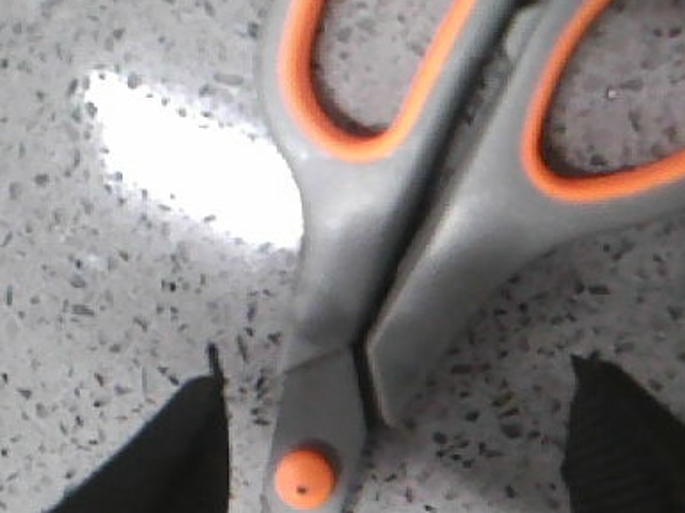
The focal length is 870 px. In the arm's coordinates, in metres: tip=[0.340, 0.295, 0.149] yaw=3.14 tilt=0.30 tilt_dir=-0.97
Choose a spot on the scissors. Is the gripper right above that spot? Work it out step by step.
Scissors: at (346, 306)
Going straight down, the gripper lands at: (428, 387)
Offset right in the image ≈ -0.012 m
Offset up in the image ≈ 0.013 m
Image right, in the arm's axes = (cos(yaw), sin(yaw)) = (cos(3.14), sin(3.14)) = (-1.000, 0.002)
Image up, in the arm's axes = (-sin(yaw), cos(yaw)) = (-0.002, -1.000)
Move = offset right * image right + offset up * image up = -0.012 * (-1.000, 0.002) + 0.013 * (-0.002, -1.000) = (0.012, -0.013) m
New position = tip + move = (0.340, 0.295) + (0.012, -0.013) = (0.352, 0.282) m
Distance to move = sqrt(0.012^2 + (-0.013)^2) = 0.018 m
Lined up (within 0.02 m)? 0.018 < 0.02, so yes
